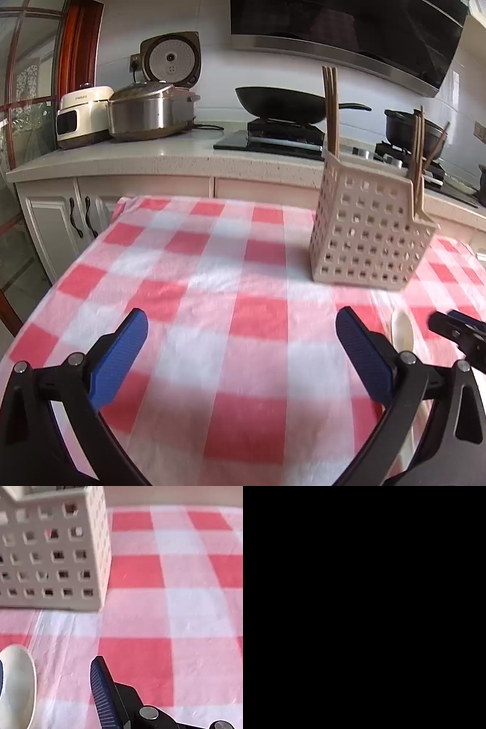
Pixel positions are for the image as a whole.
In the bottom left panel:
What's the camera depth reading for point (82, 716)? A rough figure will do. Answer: Approx. 15 cm.
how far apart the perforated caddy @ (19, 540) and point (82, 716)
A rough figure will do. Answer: Approx. 13 cm.
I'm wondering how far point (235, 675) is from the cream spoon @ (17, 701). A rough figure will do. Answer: Approx. 15 cm.
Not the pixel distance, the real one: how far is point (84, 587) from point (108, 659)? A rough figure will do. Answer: Approx. 6 cm.
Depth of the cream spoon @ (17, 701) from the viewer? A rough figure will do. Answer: Approx. 15 cm.
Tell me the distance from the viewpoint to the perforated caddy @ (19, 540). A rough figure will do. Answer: Approx. 17 cm.
